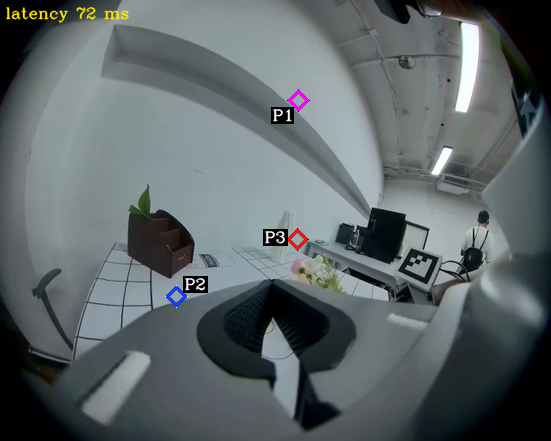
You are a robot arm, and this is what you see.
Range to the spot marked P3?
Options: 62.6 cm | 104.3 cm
104.3 cm
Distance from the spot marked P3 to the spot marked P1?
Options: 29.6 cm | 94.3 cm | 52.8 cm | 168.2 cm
94.3 cm
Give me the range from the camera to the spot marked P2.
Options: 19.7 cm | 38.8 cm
19.7 cm
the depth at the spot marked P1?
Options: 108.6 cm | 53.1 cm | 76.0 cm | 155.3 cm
53.1 cm
